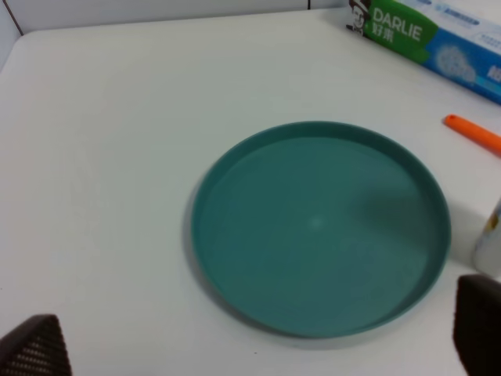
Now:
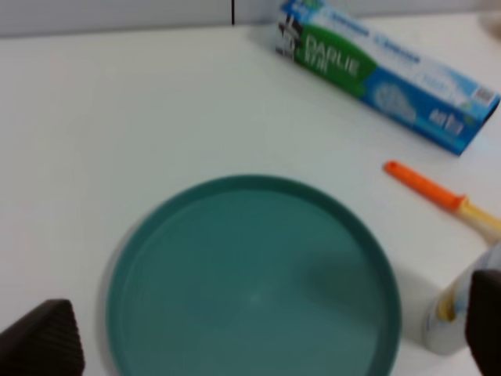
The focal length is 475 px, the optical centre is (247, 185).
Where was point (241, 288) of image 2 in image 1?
[302, 209]
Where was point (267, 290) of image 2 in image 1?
[325, 212]
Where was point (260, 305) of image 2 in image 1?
[318, 223]
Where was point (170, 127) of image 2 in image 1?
[247, 88]
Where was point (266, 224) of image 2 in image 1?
[327, 162]
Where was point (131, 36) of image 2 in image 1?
[218, 20]
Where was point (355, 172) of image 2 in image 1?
[415, 125]
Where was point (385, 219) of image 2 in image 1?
[441, 163]
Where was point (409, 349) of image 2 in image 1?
[457, 268]
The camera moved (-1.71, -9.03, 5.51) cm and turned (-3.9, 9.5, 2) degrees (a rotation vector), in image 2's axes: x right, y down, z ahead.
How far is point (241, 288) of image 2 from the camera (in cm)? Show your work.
In image 1: (302, 209)
Lens distortion: small
With the camera's turn undone = (302, 209) rotated by (3.9, -9.5, -2) degrees = (223, 176)
Disparity in y = 176 - 288 = -112 px
Pixels from centre = 176 - 185 = -9 px
Depth = (focal length * move down - pixels from centre * move ahead) / disparity = (475 * (-9.03) - (-9) * 5.51) / (-112) = (-4289.25 - (-49.59)) / (-112) = -4239.66 / (-112) = 37.9 cm
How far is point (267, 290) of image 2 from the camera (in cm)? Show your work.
In image 1: (325, 212)
Lens distortion: small
With the camera's turn undone = (325, 212) rotated by (3.9, -9.5, -2) degrees = (246, 178)
Disparity in y = 178 - 290 = -112 px
Pixels from centre = 178 - 185 = -7 px
Depth = (focal length * move down - pixels from centre * move ahead) / disparity = (475 * (-9.03) - (-7) * 5.51) / (-112) = (-4289.25 - (-38.57)) / (-112) = -4250.68 / (-112) = 38.0 cm
